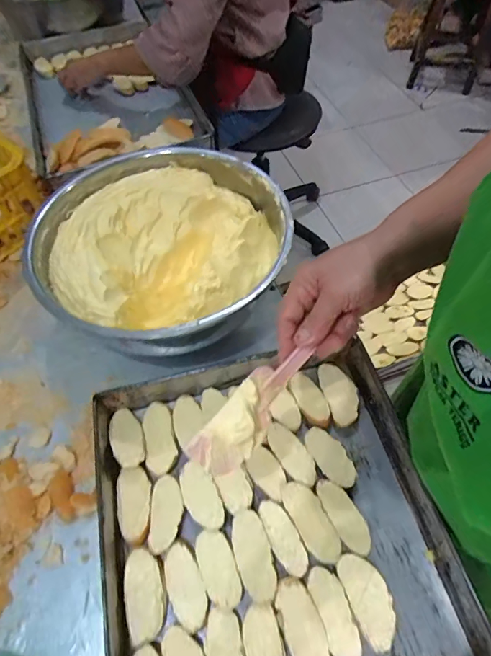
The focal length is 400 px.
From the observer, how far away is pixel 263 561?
0.454 meters

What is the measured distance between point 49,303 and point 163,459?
245 millimetres

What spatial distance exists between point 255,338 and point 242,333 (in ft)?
0.092

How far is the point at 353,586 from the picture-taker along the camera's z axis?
1.439ft

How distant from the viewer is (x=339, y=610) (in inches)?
16.94

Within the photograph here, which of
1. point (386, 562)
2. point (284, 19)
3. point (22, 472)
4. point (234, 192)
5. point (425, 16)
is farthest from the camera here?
point (425, 16)

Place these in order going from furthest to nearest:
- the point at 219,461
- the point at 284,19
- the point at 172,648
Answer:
the point at 284,19 > the point at 172,648 > the point at 219,461

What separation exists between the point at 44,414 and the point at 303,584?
403 millimetres

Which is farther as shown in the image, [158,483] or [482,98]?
[482,98]

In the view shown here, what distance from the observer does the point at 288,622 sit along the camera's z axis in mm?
428

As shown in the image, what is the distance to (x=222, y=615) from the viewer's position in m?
0.430

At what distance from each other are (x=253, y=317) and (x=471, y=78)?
2464mm

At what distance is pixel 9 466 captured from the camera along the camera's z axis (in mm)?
531

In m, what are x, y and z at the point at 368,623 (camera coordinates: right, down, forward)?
(0.128, 0.307, 0.420)

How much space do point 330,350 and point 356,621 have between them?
299mm

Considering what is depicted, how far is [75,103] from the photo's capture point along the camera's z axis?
101.1cm

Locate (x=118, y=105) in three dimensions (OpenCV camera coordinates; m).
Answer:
(-0.315, -0.551, 1.001)

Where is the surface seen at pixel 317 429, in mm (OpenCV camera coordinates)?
(96, 135, 538)

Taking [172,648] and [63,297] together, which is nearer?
[172,648]

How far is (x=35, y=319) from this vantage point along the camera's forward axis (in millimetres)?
644

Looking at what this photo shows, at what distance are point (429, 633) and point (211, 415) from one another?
34.2 centimetres

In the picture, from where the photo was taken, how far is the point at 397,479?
51.1 centimetres
